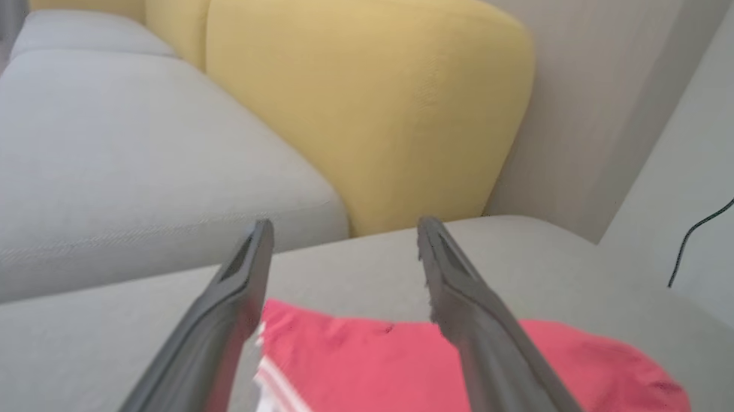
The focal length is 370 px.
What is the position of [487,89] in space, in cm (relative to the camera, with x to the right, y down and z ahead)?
(19.4, -18.9, 60.4)

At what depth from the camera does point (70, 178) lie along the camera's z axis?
0.446 metres

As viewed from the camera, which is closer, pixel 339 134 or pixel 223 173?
pixel 223 173

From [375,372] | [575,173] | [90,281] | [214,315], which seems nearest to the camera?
[214,315]

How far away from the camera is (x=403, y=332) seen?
0.964 feet

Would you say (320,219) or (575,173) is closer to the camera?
(320,219)

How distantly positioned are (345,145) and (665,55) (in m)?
0.533

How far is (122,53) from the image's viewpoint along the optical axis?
1151 mm

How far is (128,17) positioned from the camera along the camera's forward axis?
2.070 metres

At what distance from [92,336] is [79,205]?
24.0cm

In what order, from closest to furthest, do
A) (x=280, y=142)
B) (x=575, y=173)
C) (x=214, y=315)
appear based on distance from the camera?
(x=214, y=315), (x=575, y=173), (x=280, y=142)

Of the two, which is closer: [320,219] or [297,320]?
[297,320]

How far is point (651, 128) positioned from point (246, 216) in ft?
2.484

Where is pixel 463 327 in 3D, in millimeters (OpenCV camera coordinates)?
(20, 26, 80)

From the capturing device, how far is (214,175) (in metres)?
0.542

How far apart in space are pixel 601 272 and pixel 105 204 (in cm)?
65.2

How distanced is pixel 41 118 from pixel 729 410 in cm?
97.9

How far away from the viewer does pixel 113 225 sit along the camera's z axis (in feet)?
1.375

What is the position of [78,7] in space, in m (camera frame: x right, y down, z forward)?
(-1.688, -1.165, 1.959)

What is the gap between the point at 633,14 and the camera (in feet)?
1.926

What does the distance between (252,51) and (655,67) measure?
2.892 ft

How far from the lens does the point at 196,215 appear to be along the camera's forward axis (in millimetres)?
477

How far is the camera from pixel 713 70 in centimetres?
69.2
